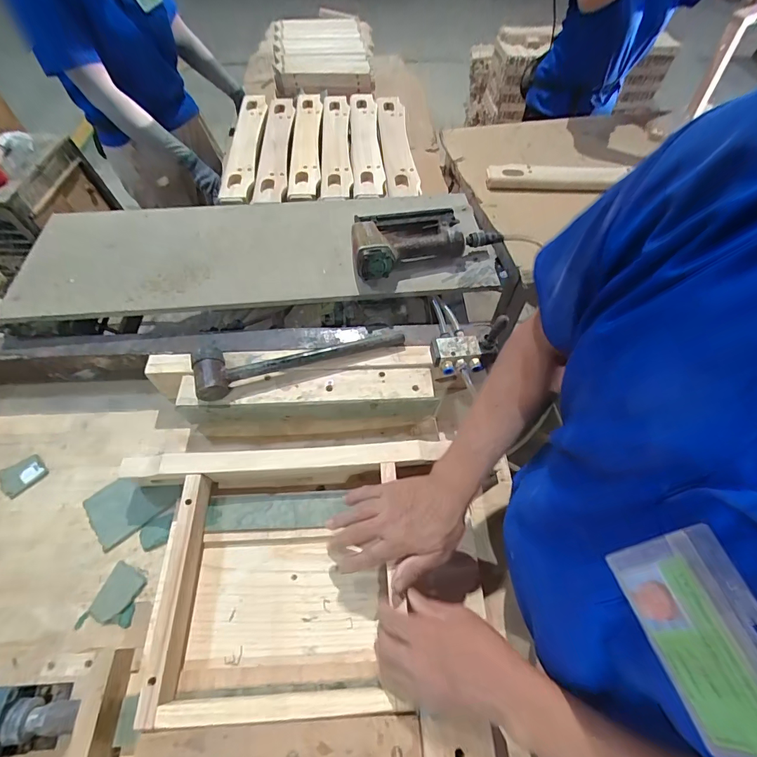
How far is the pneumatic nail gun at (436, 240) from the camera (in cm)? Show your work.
Edge pixels: (352, 252), (503, 237)
Physical span parallel to the image plane ≈ 27.4 cm
Span in pixels = √((503 − 352)² + (252 − 237)²) = 152 px
Focal length ≈ 400 px
Distance = focal length × physical span / span in pixels = 400 × 27.4 / 152 = 72.1 cm
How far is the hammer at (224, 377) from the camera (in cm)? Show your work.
Edge pixels: (191, 368), (404, 344)
Physical span parallel to the image plane ≈ 34.1 cm
Span in pixels = √((404 − 191)² + (368 − 344)²) = 214 px
Distance = focal length × physical span / span in pixels = 400 × 34.1 / 214 = 63.7 cm
